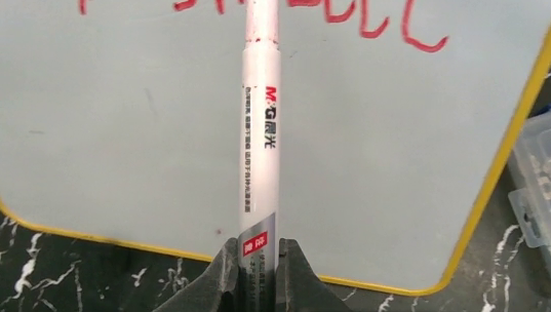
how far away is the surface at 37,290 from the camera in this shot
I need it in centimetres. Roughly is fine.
38 centimetres.
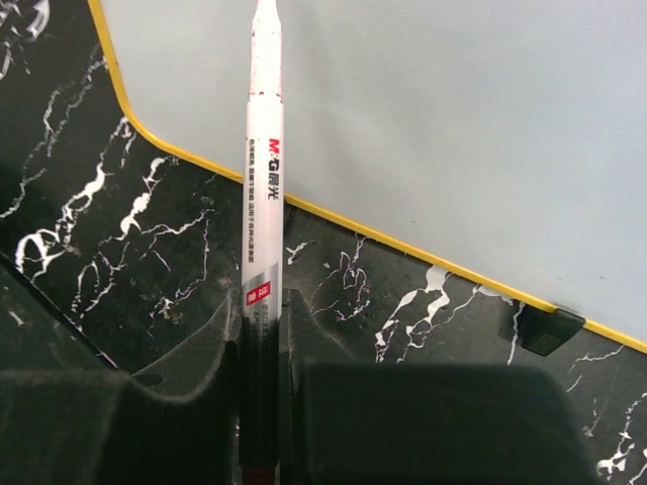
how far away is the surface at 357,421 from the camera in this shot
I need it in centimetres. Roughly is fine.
3 centimetres.
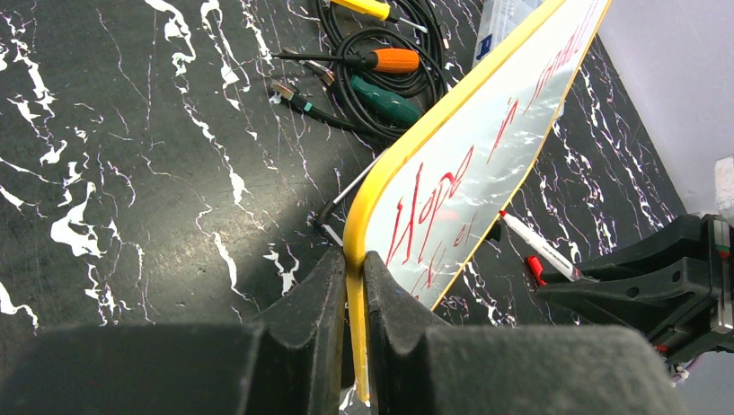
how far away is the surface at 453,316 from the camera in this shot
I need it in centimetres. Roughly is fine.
42 centimetres.
